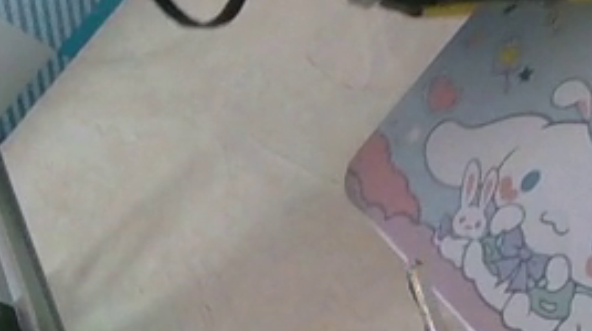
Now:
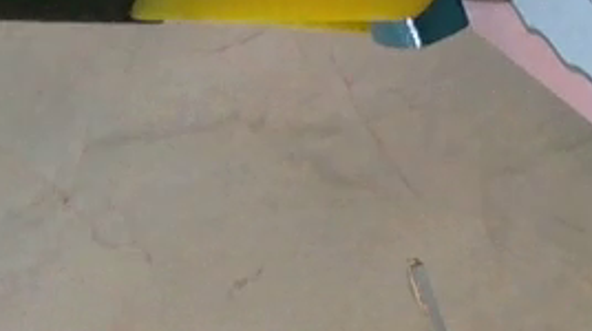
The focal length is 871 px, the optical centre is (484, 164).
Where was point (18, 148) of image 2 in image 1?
[367, 300]
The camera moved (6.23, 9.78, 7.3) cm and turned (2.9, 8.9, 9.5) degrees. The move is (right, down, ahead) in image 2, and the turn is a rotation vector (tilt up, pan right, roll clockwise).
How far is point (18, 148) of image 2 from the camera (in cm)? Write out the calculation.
Same point in image 1: (367, 300)
Lens distortion: small
With the camera's turn undone = (367, 300) rotated by (-2.9, -8.9, -9.5) degrees = (253, 380)
Shift in x = 253 - 18 = 235 px
Pixels from centre = 253 - 484 = -231 px
Depth = (focal length × move right - pixels from centre × move ahead) / shift = (871 × 6.23 - (-231) × 7.3) / 235 = (5426.33 - (-1686.3)) / 235 = 7112.63 / 235 = 30.3 cm
